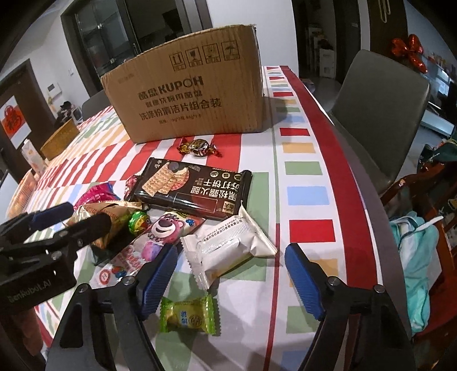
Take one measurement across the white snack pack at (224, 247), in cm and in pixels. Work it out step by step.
Actual size: about 6.0 cm
Edge pixels: (190, 265), (261, 228)
Size in the image = sqrt((261 - 190)^2 + (265 - 228)^2) = 80 px
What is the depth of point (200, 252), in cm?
12.3
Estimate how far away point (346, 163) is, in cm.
17.3
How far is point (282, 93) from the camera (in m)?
0.317
